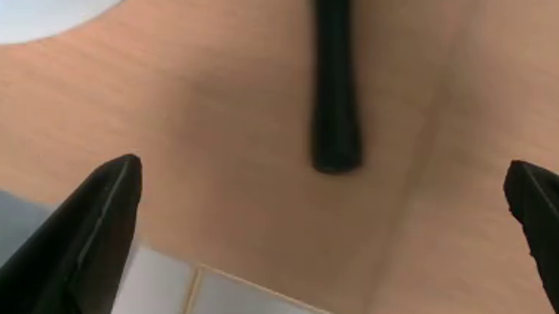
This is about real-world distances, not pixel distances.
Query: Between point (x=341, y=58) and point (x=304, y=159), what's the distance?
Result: My estimate is 4.2 centimetres.
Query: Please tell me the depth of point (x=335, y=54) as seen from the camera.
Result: Close to 18.9 centimetres.
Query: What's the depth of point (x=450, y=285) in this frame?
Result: Maybe 17.6 centimetres.
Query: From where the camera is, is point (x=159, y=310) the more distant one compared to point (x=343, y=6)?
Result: yes
